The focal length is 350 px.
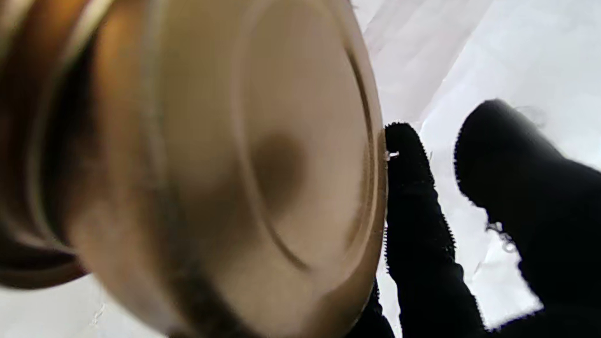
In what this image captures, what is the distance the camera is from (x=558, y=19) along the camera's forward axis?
1.010 feet

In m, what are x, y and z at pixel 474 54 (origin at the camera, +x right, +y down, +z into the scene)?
(0.156, -0.103, 0.301)

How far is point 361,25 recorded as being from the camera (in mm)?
310

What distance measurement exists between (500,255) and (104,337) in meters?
0.30

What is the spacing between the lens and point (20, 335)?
0.26 m

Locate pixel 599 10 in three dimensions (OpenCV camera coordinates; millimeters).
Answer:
(289, -155, 310)

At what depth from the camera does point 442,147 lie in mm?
279

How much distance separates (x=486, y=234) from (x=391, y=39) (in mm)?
185

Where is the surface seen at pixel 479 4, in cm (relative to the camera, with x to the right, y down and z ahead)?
(16.6, -15.3, 31.1)

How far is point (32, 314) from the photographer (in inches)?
10.48

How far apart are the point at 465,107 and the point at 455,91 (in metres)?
0.02

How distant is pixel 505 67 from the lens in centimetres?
29.8

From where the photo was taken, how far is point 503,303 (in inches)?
9.76

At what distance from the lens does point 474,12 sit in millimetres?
310

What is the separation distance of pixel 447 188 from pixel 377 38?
145 mm

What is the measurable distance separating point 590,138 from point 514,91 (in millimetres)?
79

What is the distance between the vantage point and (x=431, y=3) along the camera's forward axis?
31.3 centimetres

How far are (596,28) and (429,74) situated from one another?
17.8cm
